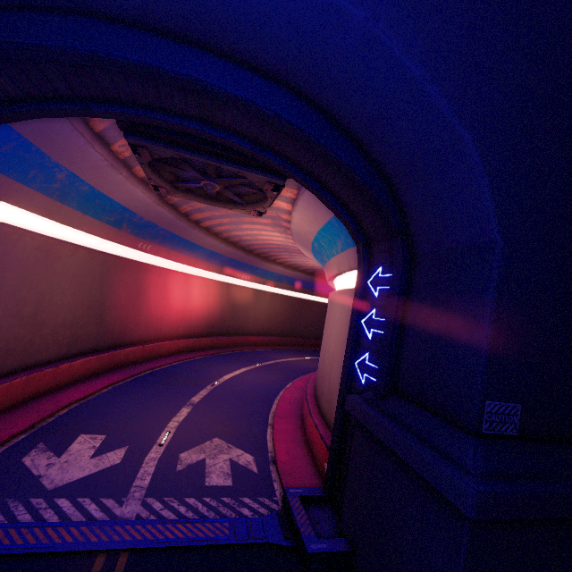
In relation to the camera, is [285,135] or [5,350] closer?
[285,135]

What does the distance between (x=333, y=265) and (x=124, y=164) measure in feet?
36.1

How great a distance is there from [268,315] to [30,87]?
35569 mm

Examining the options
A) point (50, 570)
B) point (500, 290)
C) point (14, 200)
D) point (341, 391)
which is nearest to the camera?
point (500, 290)

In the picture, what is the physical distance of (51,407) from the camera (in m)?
12.9

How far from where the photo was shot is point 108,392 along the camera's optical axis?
15914mm

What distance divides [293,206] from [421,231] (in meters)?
7.41

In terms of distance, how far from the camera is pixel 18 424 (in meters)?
11.2

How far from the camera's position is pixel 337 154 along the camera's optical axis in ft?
24.9

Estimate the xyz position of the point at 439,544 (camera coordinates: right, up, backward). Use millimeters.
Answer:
(2830, -4778, -5281)

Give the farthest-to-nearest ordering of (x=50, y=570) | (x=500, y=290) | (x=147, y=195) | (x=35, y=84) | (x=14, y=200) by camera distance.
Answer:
(x=147, y=195) → (x=14, y=200) → (x=35, y=84) → (x=50, y=570) → (x=500, y=290)

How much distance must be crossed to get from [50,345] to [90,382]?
3.20 m

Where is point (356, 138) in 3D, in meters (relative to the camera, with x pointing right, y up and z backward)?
(1.86, 3.91, -7.56)

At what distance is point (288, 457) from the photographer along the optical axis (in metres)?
12.2

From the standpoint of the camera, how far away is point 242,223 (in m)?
22.4

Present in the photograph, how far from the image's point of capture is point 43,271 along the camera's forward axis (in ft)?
44.4

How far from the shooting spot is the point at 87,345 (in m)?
17.6

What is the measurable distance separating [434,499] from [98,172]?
51.7 ft

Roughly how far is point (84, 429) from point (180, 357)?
1378 centimetres

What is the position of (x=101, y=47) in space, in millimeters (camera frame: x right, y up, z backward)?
(-4008, 5173, -6211)

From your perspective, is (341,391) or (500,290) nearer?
(500,290)

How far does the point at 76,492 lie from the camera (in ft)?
27.8
